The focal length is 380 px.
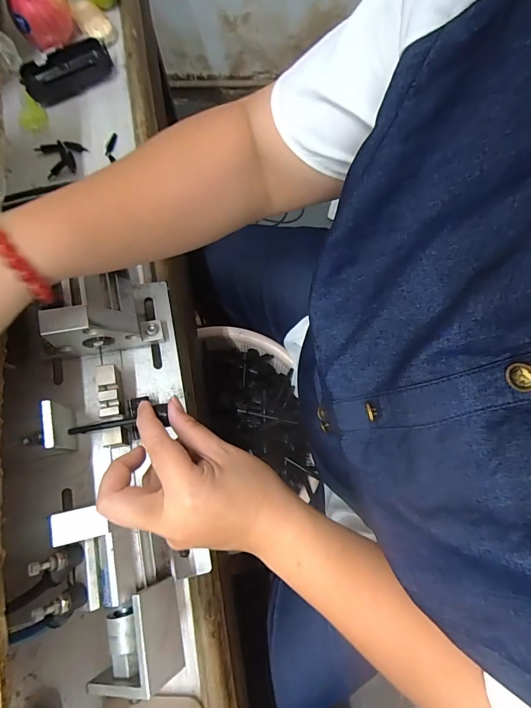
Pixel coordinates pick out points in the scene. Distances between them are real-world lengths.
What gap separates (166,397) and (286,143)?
237 mm

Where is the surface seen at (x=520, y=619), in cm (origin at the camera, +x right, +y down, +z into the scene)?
(13.1, 13.7, 19.4)

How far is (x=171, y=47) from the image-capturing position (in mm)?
1127

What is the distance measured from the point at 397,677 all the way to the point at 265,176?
377mm

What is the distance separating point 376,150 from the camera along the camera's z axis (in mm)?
196

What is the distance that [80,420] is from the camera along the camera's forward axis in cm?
34.0

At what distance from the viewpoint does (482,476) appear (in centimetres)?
19.6

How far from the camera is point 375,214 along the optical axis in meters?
0.218

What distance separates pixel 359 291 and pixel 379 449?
10.4 cm

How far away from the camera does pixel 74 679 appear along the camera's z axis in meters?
0.324

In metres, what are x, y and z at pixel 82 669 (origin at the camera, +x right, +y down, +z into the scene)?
(-0.159, 0.274, 0.326)

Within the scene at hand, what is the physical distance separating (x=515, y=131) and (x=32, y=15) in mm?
582

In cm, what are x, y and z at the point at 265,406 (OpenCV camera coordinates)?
(0.0, 7.3, 51.7)

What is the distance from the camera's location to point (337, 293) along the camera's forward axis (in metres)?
0.261

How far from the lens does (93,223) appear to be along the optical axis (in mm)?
250

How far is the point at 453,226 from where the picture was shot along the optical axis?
192 millimetres

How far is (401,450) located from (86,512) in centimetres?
21.7

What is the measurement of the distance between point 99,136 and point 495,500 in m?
0.546

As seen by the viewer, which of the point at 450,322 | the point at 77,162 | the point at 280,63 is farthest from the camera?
the point at 280,63

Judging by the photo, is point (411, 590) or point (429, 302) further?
point (411, 590)

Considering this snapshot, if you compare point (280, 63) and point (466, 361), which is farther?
point (280, 63)

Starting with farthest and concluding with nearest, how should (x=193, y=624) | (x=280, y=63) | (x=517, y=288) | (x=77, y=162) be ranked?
(x=280, y=63) → (x=77, y=162) → (x=193, y=624) → (x=517, y=288)

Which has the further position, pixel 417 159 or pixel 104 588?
pixel 104 588
